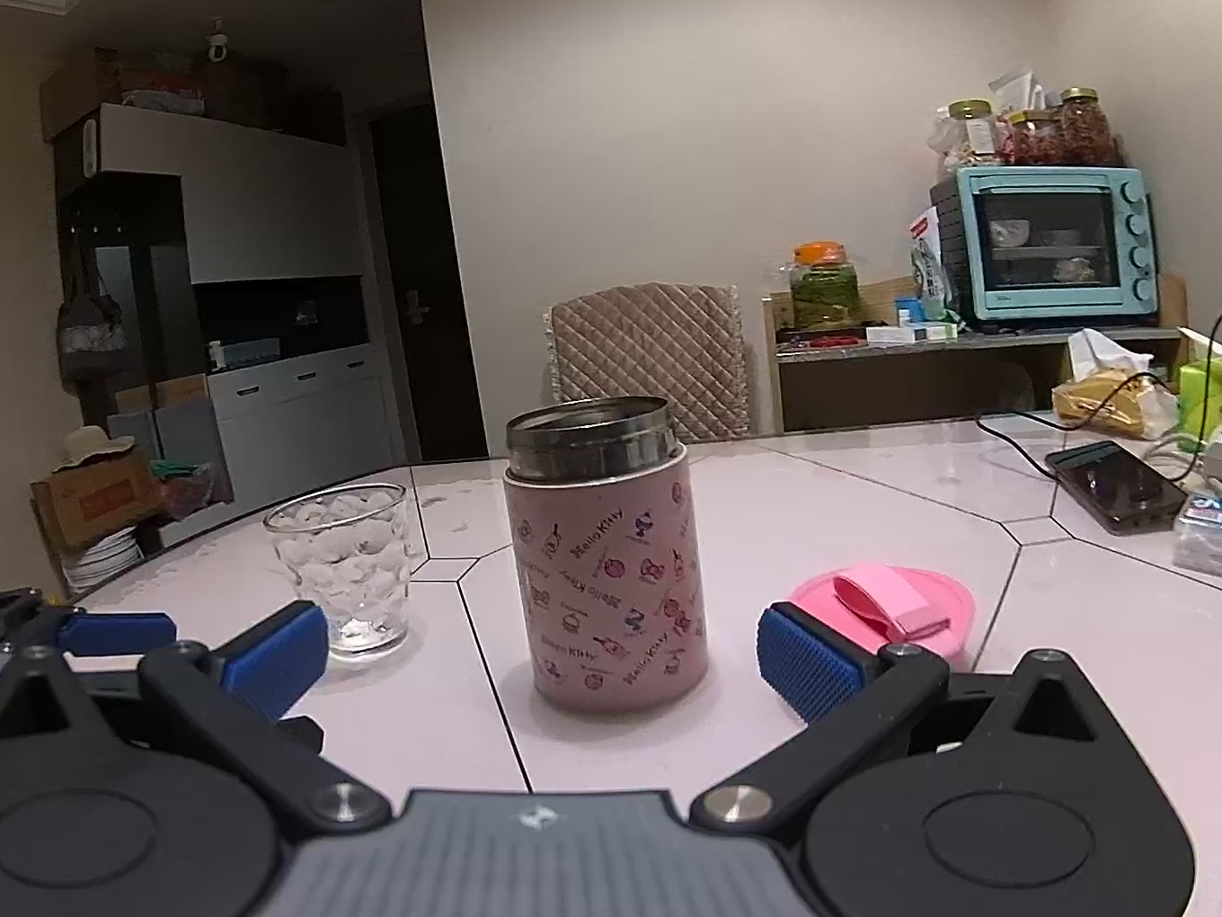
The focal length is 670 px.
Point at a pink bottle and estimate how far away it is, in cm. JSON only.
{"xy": [595, 483], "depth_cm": 25.6}
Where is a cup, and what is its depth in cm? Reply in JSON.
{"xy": [346, 544], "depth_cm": 34.0}
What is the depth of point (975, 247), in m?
0.98
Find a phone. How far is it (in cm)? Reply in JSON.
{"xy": [1114, 483], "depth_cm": 34.9}
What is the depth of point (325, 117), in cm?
288.3
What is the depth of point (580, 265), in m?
1.52
